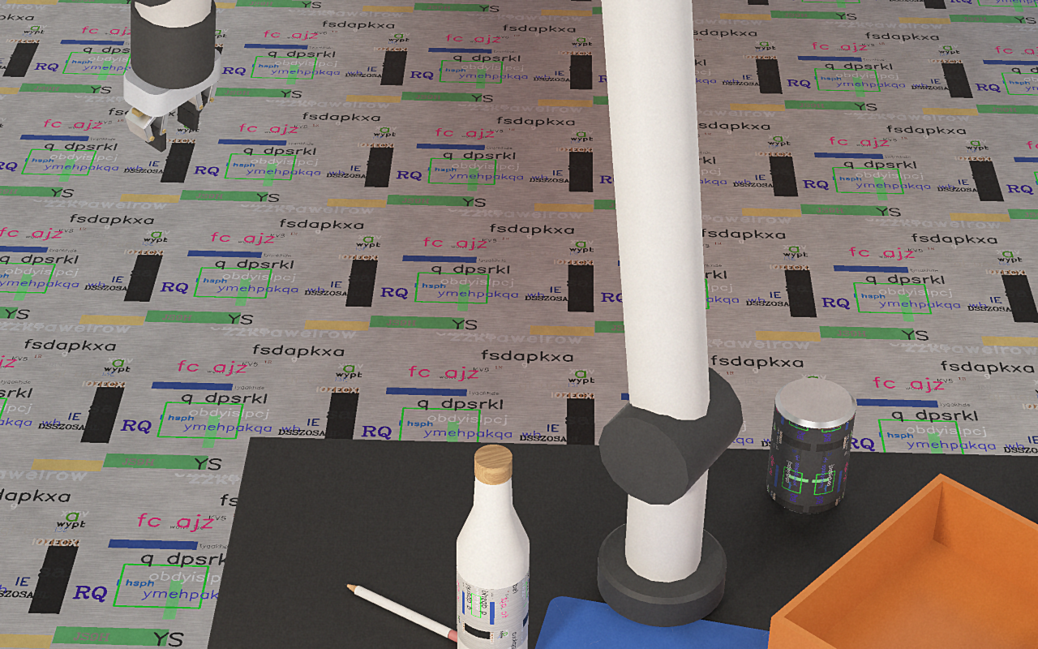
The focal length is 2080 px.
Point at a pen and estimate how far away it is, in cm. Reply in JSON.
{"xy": [404, 612], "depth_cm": 183.0}
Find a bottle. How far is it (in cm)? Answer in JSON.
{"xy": [492, 560], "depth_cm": 168.4}
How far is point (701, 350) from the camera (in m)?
1.699
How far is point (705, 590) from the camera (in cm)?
181.6
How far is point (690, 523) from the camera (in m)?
1.790
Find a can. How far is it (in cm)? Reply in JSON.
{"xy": [810, 445], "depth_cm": 189.9}
